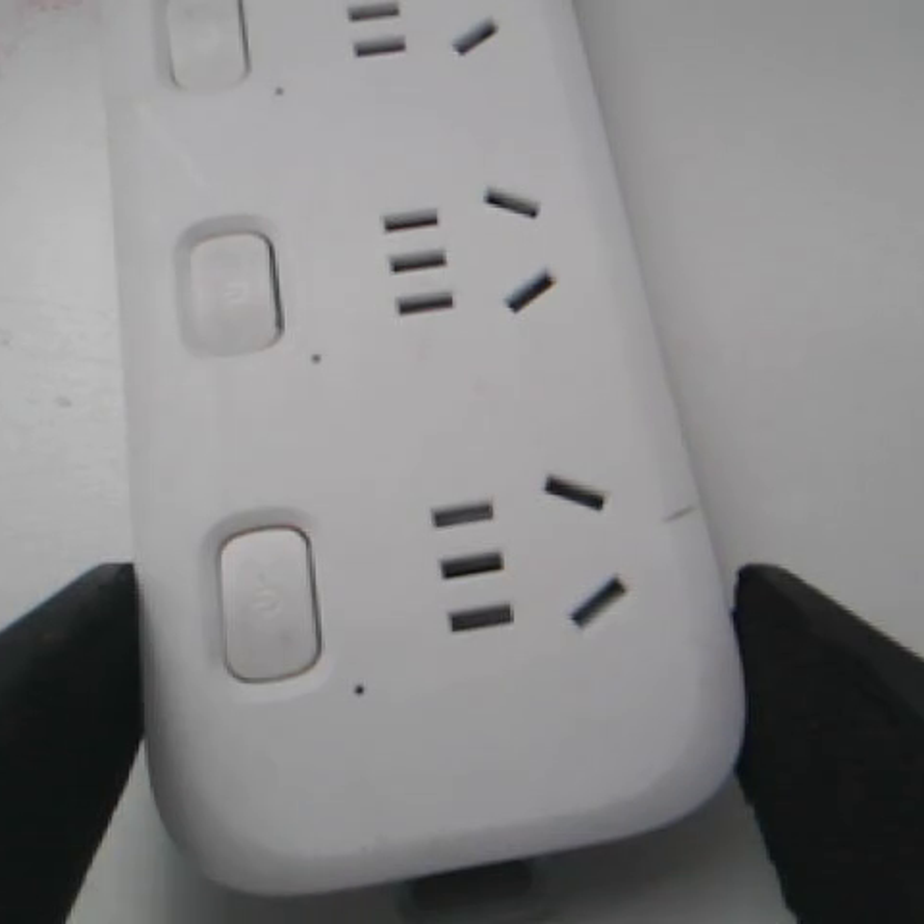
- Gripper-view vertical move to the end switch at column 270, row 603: up
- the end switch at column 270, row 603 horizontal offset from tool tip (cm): 2 to the left
